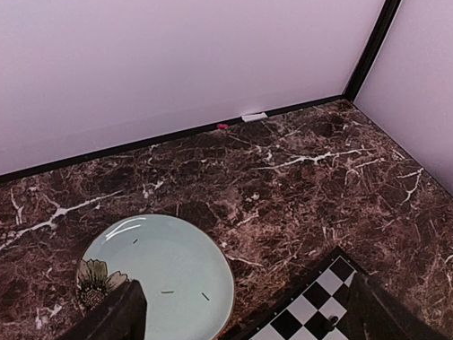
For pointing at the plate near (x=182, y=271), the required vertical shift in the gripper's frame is down.
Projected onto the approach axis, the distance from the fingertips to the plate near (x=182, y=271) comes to 20.0 cm.
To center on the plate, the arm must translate left.
